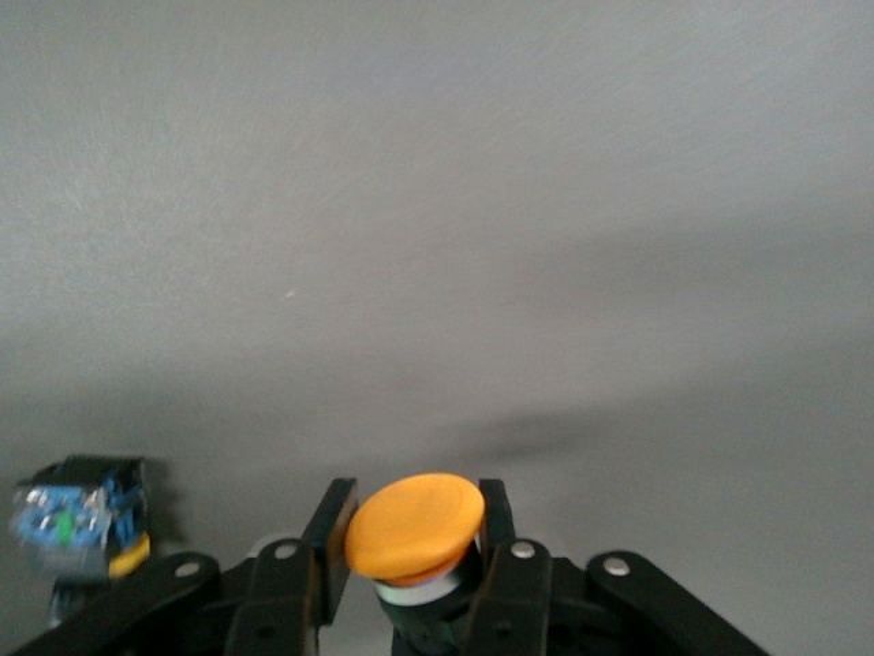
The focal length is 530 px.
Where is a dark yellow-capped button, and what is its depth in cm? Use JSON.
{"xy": [417, 526], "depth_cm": 13.3}
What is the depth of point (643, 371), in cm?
21.5
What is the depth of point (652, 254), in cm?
20.5
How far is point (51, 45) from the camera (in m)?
0.19
